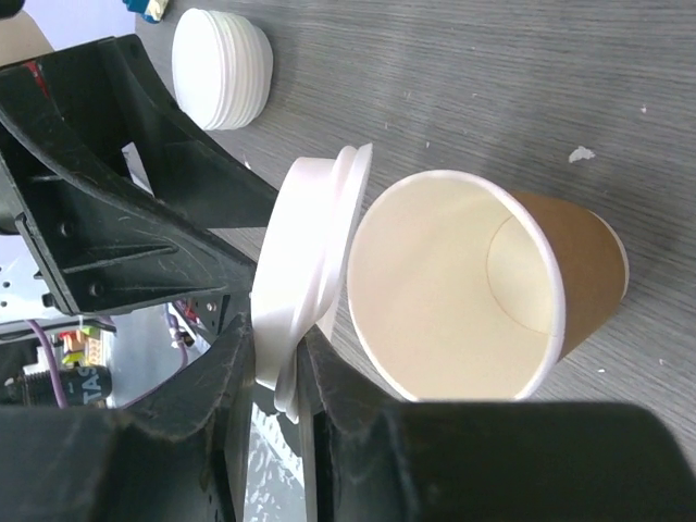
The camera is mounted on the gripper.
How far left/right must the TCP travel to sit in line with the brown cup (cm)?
Right: 10.7 centimeters
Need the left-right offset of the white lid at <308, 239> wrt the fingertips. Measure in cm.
Right: 0.9 centimeters
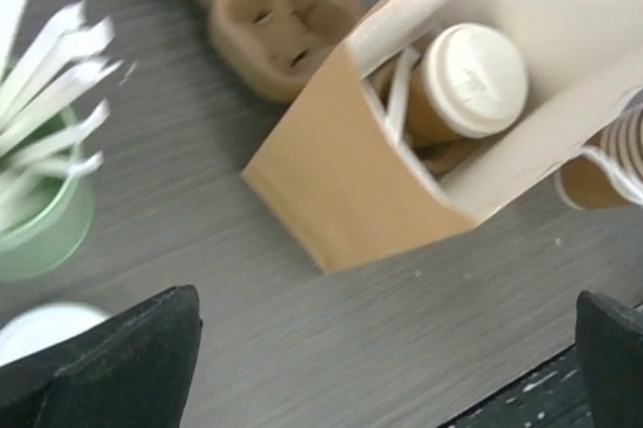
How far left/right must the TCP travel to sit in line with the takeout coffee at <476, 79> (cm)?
Right: 6.3 centimeters
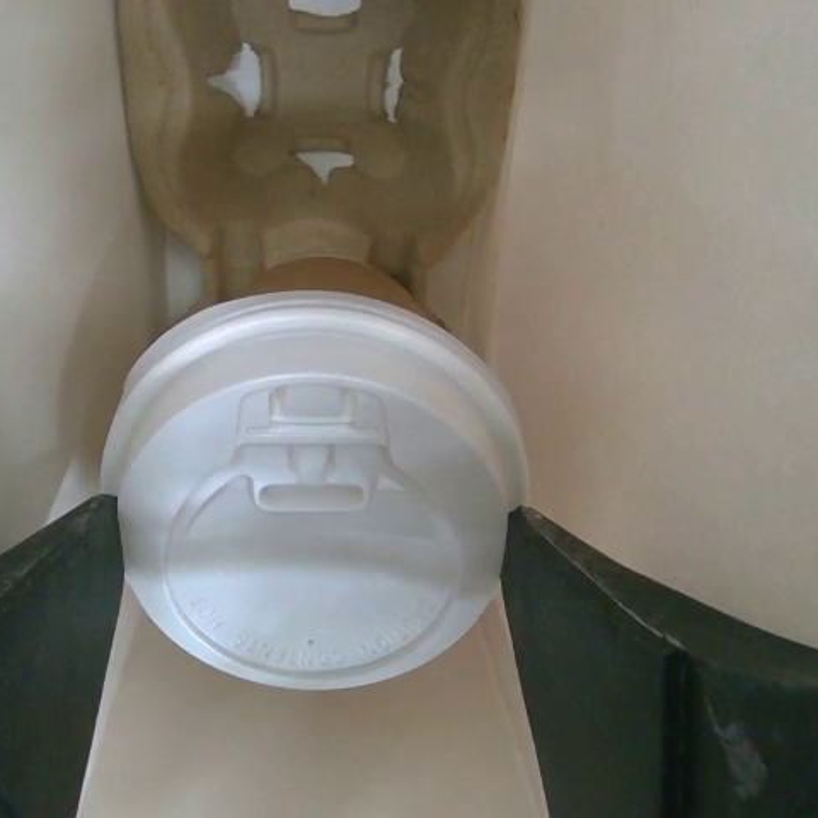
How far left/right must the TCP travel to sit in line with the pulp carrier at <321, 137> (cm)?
Right: 0.2 centimeters
